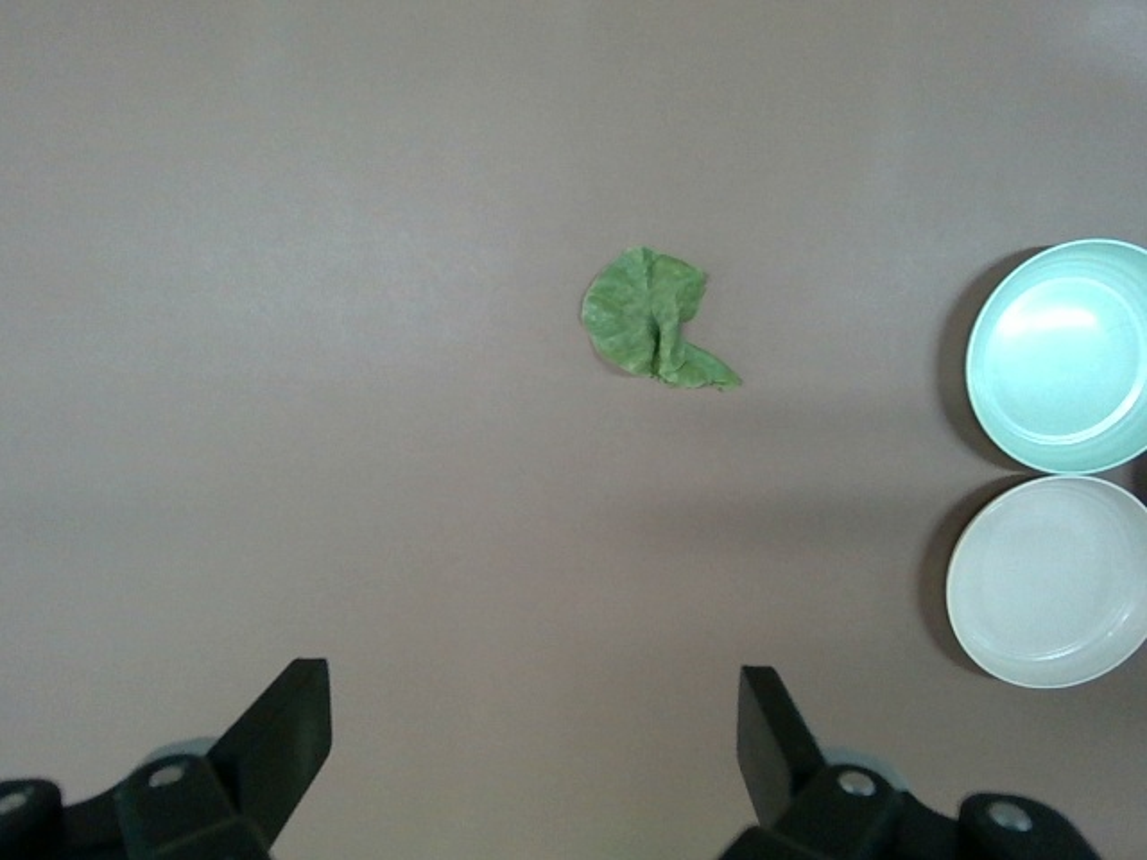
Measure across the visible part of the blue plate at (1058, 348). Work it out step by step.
True span ≈ 19.1 cm
Opposite edges: (1056, 246), (1056, 472)
Apparent span = 472 - 246 = 226 px
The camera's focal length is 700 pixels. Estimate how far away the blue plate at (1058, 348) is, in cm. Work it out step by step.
Distance from the camera = focal length * true span / apparent span = 700 * 19.1 / 226 = 59.2 cm
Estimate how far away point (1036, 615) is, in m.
0.63
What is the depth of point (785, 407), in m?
0.61
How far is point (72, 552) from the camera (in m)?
0.62
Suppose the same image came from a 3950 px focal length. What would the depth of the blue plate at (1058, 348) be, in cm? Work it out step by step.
Distance from the camera = focal length * true span / apparent span = 3950 * 19.1 / 226 = 333.8 cm
